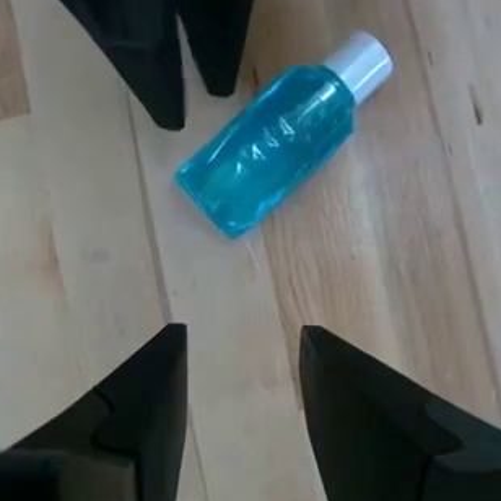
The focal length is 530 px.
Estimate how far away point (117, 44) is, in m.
0.164
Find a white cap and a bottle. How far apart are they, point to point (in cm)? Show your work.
White cap: pixel (361, 60), depth ≈ 19.5 cm
Bottle: pixel (288, 130), depth ≈ 19.6 cm
Difference across the image ≈ 3.7 cm
Depth difference = 19.6 - 19.5 = 0.1 cm
Distance = √(difference across the image² + depth difference²) = √(3.7² + 0.1²) = 3.7 cm
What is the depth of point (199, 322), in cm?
22.0
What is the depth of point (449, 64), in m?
0.212
